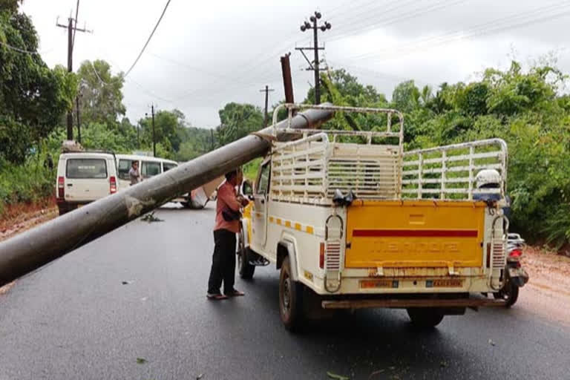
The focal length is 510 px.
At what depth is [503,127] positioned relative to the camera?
13727mm

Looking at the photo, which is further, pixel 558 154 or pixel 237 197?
pixel 558 154

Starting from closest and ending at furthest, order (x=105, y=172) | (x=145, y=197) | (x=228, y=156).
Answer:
1. (x=145, y=197)
2. (x=228, y=156)
3. (x=105, y=172)

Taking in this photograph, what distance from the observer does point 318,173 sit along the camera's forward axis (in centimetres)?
472

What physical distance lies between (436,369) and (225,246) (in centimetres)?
333

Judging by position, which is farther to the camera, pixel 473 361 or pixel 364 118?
pixel 364 118

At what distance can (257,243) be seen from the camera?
6891 millimetres

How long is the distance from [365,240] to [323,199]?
52cm

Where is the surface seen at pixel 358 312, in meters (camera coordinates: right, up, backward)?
(0.88, -1.48, -6.11)

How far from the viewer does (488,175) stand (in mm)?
5219

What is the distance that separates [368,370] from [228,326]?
1.77 meters

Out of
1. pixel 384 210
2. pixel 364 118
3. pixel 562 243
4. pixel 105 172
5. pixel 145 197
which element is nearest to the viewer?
pixel 384 210

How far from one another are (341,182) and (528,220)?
20.4 ft

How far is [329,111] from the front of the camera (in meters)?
8.45

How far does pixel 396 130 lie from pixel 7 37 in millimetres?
14404

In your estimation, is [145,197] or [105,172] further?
[105,172]

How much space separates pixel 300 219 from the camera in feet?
16.4

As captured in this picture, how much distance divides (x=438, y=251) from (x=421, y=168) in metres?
2.31

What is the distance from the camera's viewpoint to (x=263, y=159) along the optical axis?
295 inches

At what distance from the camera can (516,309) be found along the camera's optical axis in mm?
6309

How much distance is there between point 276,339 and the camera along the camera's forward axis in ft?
16.5

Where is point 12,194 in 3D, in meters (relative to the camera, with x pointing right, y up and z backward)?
(-8.89, -0.16, -16.58)

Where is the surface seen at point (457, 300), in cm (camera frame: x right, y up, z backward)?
(156, -100, -457)
